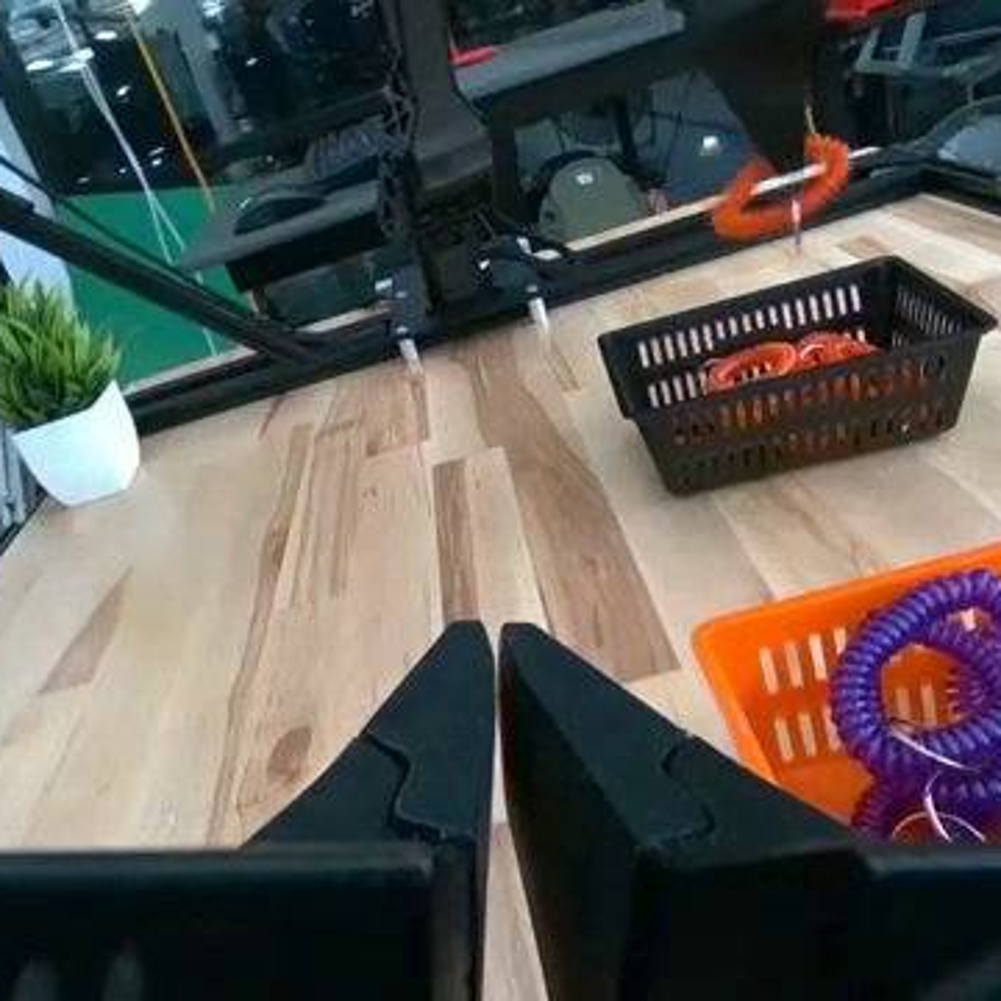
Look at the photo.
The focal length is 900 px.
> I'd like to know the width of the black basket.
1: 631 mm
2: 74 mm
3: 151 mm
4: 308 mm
3: 151 mm
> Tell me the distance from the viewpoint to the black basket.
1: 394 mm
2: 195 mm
1: 394 mm
